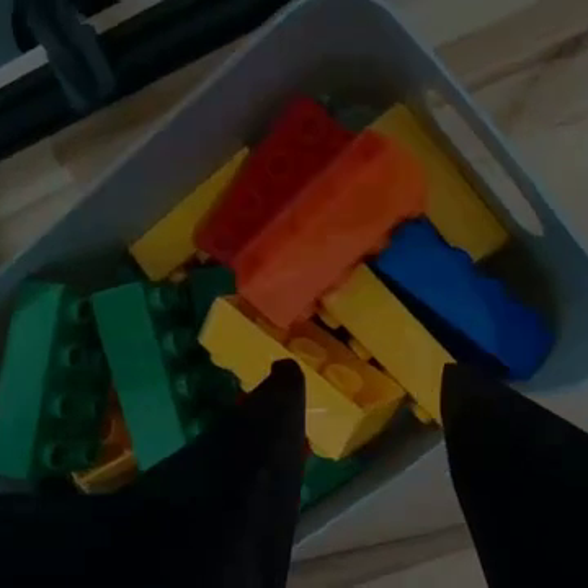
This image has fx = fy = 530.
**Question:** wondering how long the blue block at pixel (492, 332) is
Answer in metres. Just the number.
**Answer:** 0.060

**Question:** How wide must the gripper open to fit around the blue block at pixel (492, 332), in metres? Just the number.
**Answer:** 0.025

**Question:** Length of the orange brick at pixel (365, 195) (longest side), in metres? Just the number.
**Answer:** 0.065

